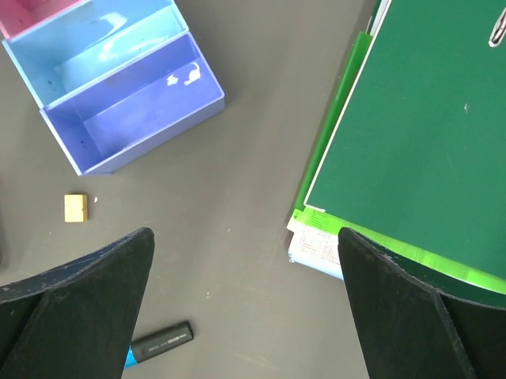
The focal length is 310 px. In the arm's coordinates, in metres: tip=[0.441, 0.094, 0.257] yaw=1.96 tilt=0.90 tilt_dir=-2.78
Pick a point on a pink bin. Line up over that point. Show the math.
Pink bin: at (20, 15)
Going straight down, the gripper lands at: (240, 213)
Gap right in the image ≈ -0.240 m
Gap up in the image ≈ 0.212 m
Image right, in the arm's axes = (cos(yaw), sin(yaw)) = (cos(1.96), sin(1.96)) = (-0.379, 0.925)
Image up, in the arm's axes = (-sin(yaw), cos(yaw)) = (-0.925, -0.379)
Move = gap right × image right + gap up × image up = -0.240 × (-0.379, 0.925) + 0.212 × (-0.925, -0.379) = (-0.105, -0.302) m
Goal = tip + move = (0.441, 0.094) + (-0.105, -0.302) = (0.336, -0.208) m
Length of the move = √((-0.105)² + (-0.302)²) = 0.320 m
Already lined up (within 0.02 m)? 0.320 ≥ 0.02, so no
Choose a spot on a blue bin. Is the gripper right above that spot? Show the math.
Blue bin: at (168, 91)
Going straight down, the gripper lands at: (240, 213)
Gap right in the image ≈ -0.091 m
Gap up in the image ≈ 0.147 m
Image right, in the arm's axes = (cos(yaw), sin(yaw)) = (cos(1.96), sin(1.96)) = (-0.379, 0.925)
Image up, in the arm's axes = (-sin(yaw), cos(yaw)) = (-0.925, -0.379)
Move = gap right × image right + gap up × image up = -0.091 × (-0.379, 0.925) + 0.147 × (-0.925, -0.379) = (-0.101, -0.140) m
Goal = tip + move = (0.441, 0.094) + (-0.101, -0.140) = (0.340, -0.046) m
Length of the move = √((-0.101)² + (-0.140)²) = 0.173 m
Lined up (within 0.02 m)? 0.173 ≥ 0.02, so no
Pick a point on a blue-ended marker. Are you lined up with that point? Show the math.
Blue-ended marker: at (153, 345)
Going straight down, the gripper lands at: (240, 213)
Gap right in the image ≈ -0.104 m
Gap up in the image ≈ -0.162 m
Image right, in the arm's axes = (cos(yaw), sin(yaw)) = (cos(1.96), sin(1.96)) = (-0.379, 0.925)
Image up, in the arm's axes = (-sin(yaw), cos(yaw)) = (-0.925, -0.379)
Move = gap right × image right + gap up × image up = -0.104 × (-0.379, 0.925) + (-0.162) × (-0.925, -0.379) = (0.189, -0.035) m
Goal = tip + move = (0.441, 0.094) + (0.189, -0.035) = (0.630, 0.059) m
Length of the move = √(0.189² + (-0.035)²) = 0.192 m
Lined up (within 0.02 m)? 0.192 ≥ 0.02, so no
